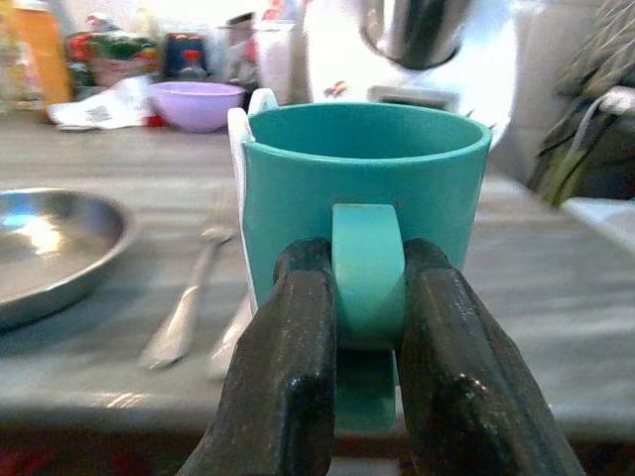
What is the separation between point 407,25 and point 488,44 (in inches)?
5.56

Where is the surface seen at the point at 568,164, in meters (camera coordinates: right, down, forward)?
(0.474, -0.126, 0.761)

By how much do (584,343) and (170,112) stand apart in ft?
1.955

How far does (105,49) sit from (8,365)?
575 millimetres

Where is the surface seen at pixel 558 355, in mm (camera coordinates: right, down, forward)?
(147, 77, 245)

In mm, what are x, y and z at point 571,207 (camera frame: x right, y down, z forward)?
(322, -29, 510)

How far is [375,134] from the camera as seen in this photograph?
167 millimetres

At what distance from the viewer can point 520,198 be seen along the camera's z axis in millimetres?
489

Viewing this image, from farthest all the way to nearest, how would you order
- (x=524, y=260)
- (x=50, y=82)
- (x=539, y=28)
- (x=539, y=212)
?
(x=539, y=28), (x=50, y=82), (x=539, y=212), (x=524, y=260)

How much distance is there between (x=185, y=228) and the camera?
13.47 inches

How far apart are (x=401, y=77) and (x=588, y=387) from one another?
46.8 cm

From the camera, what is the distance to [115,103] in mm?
646

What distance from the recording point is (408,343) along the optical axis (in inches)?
2.80

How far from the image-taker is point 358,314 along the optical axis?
0.075m

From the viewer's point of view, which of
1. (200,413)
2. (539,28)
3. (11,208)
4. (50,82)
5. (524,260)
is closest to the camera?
(200,413)

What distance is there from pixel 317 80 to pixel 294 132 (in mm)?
443

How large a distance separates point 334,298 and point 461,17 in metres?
0.624

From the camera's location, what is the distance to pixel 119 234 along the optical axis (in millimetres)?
283

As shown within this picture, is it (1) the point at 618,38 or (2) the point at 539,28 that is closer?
(1) the point at 618,38

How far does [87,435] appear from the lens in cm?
19.3

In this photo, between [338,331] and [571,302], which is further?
[571,302]

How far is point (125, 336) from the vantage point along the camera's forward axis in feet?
0.742
